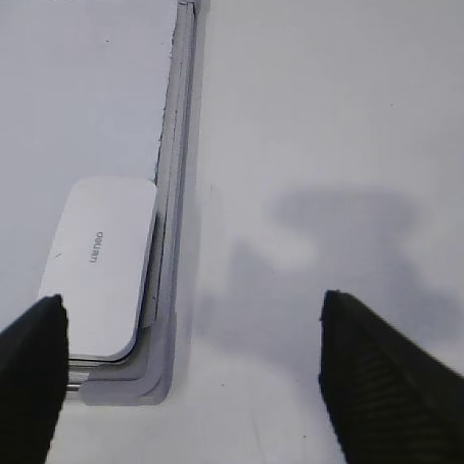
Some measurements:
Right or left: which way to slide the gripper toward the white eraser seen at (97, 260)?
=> left
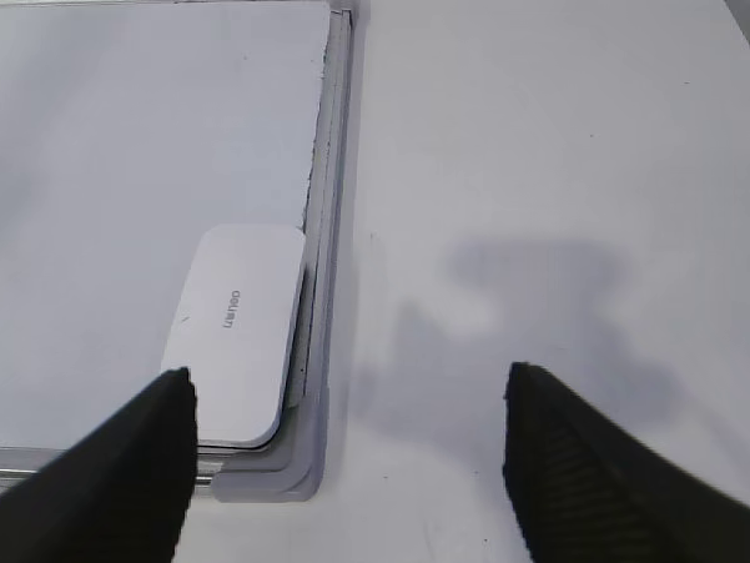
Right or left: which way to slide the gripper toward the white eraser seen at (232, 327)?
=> left
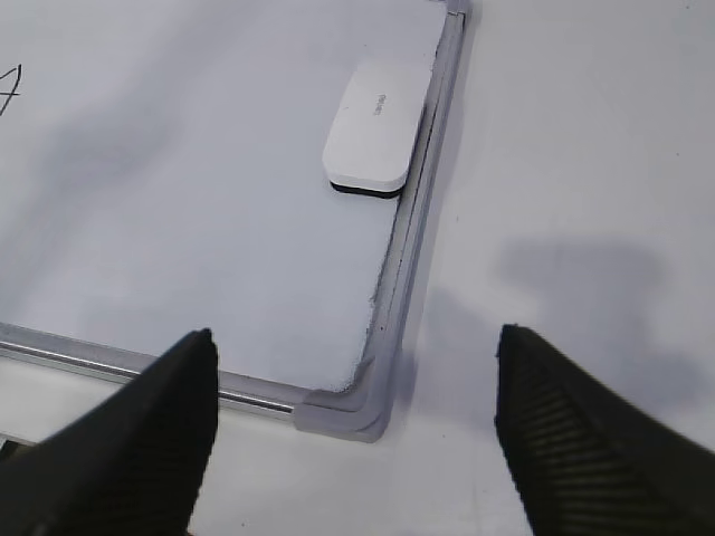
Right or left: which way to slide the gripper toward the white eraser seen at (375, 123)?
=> right
